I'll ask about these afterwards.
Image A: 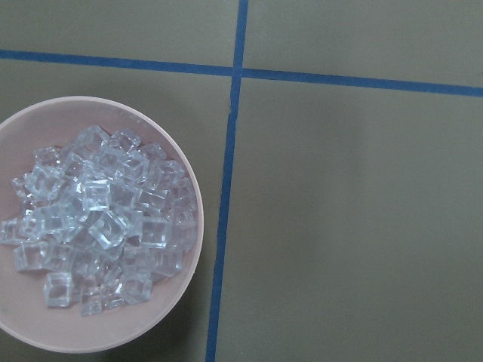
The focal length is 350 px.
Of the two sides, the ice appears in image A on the left.
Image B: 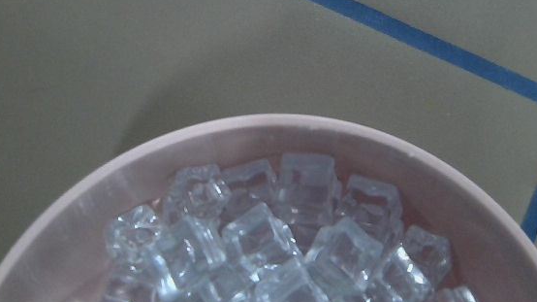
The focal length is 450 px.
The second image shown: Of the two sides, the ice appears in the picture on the right.
